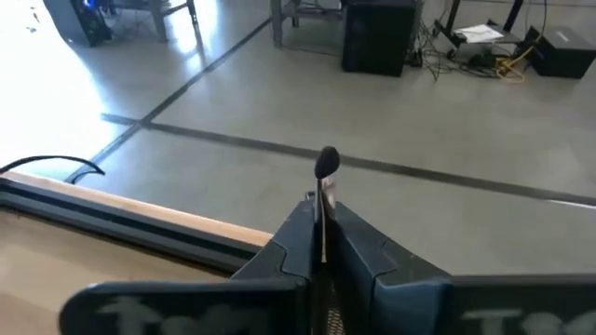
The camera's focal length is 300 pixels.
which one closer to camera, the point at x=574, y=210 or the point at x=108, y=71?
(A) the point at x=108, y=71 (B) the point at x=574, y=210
(B) the point at x=574, y=210
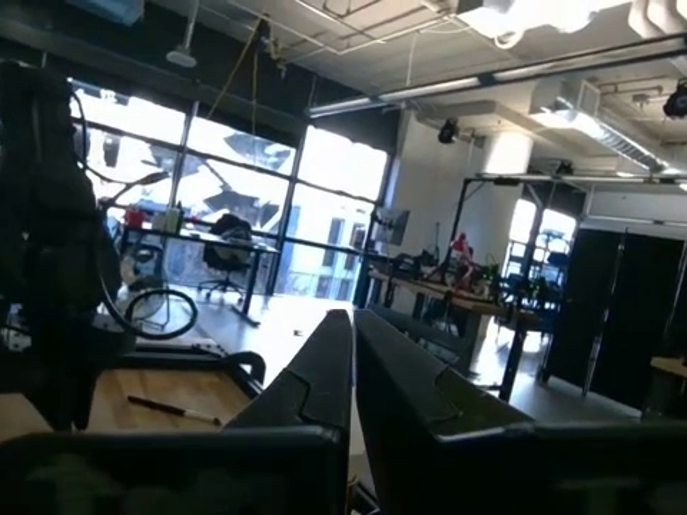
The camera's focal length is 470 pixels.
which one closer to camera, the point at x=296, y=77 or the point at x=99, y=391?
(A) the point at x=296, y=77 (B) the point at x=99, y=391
(B) the point at x=99, y=391
